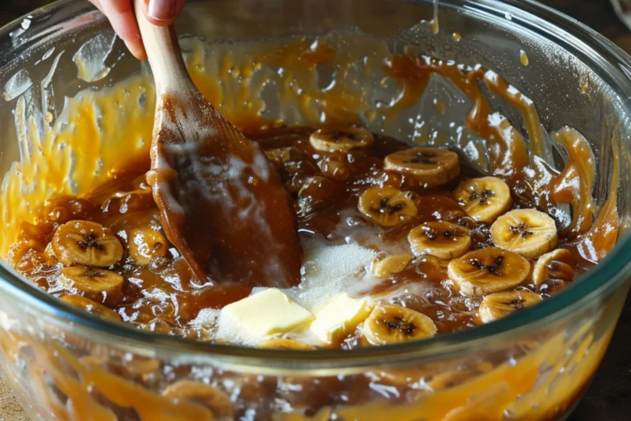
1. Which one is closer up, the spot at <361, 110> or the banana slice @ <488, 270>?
banana slice @ <488, 270>
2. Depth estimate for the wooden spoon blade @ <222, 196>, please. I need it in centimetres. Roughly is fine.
45
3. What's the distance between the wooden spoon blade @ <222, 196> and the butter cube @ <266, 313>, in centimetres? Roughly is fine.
6
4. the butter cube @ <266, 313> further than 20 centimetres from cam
Yes.
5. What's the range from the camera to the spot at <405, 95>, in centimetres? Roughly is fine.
52
